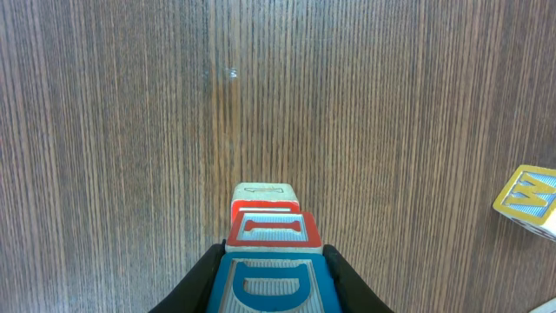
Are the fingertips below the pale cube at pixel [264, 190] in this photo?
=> yes
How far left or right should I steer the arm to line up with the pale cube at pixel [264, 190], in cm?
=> left by 0.5 cm
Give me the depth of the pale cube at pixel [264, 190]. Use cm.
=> 13.8 cm
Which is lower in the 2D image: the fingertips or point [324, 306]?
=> point [324, 306]
